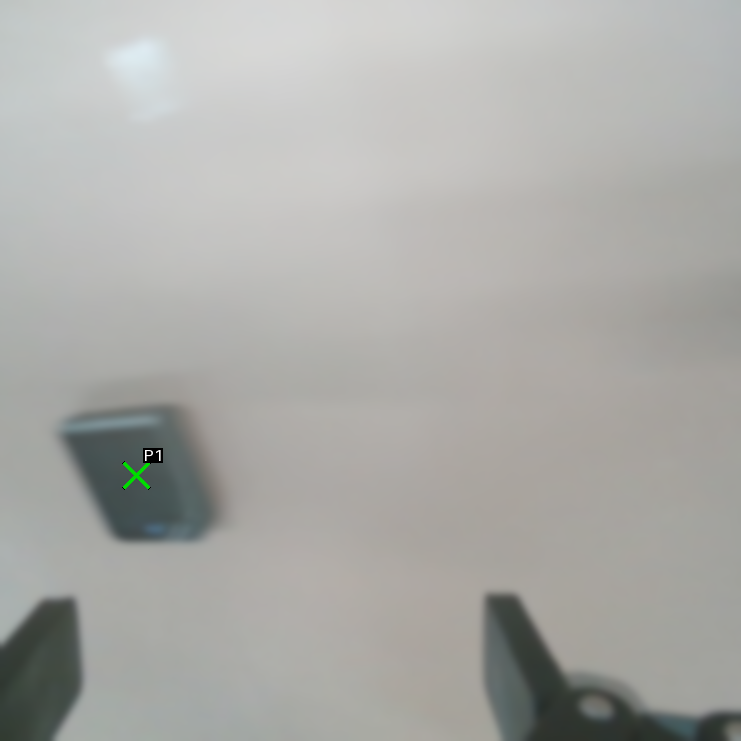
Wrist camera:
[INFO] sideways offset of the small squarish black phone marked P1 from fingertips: Left: 9.9cm
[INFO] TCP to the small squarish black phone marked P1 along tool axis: 22.2cm
